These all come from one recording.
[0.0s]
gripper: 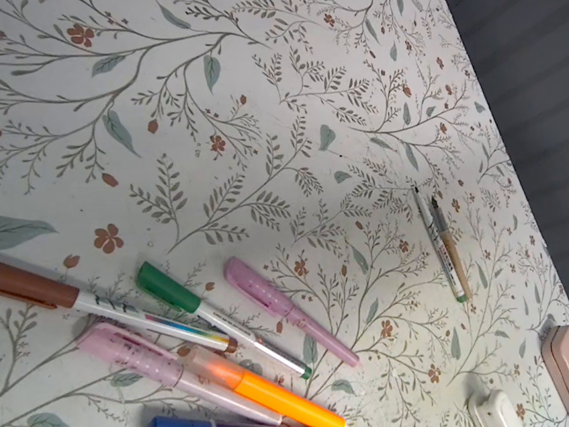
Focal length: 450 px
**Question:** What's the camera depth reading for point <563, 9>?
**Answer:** about 62.3cm

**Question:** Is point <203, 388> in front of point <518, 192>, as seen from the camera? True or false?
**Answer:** true

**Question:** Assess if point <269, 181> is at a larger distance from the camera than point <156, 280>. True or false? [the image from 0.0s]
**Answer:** true

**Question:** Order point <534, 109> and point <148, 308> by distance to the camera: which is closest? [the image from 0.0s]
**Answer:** point <148, 308>

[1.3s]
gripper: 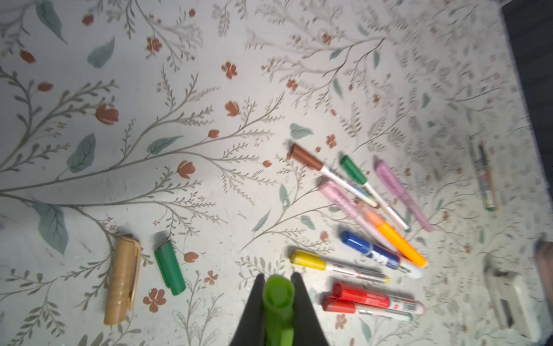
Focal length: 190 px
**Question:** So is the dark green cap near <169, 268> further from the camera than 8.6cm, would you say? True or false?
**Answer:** true

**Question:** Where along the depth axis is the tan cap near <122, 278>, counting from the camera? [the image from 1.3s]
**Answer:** about 14.7cm

